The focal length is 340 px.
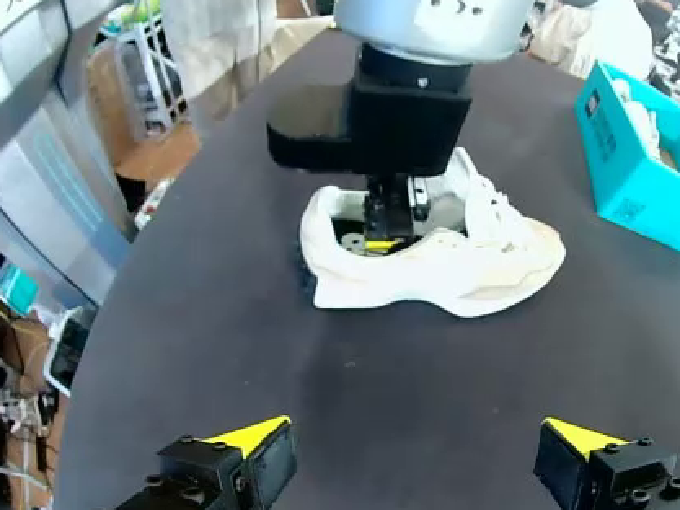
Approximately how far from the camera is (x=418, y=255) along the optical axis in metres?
0.279

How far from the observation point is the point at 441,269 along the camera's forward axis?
0.291 meters

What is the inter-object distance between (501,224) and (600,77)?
486 millimetres

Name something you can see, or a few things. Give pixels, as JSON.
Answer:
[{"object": "white lace-up sneaker", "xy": [444, 266]}]

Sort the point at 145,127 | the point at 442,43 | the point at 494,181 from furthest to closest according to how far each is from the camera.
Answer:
the point at 145,127 → the point at 494,181 → the point at 442,43

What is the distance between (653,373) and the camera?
0.276 metres

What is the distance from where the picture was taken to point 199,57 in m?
0.839

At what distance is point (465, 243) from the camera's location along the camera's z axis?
0.278m

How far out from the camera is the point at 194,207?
45.7cm

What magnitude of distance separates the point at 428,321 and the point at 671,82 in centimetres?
476.8

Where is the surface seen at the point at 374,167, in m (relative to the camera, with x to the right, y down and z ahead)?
(0.019, -0.053, 0.200)

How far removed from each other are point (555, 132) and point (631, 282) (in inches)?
12.99

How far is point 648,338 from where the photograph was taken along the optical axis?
30.3 centimetres

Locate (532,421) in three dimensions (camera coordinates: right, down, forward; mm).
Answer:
(188, 166, 275)

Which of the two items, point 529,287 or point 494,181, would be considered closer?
point 529,287

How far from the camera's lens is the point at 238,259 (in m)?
0.403

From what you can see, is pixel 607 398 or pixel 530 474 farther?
pixel 607 398

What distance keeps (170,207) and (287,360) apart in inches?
11.71
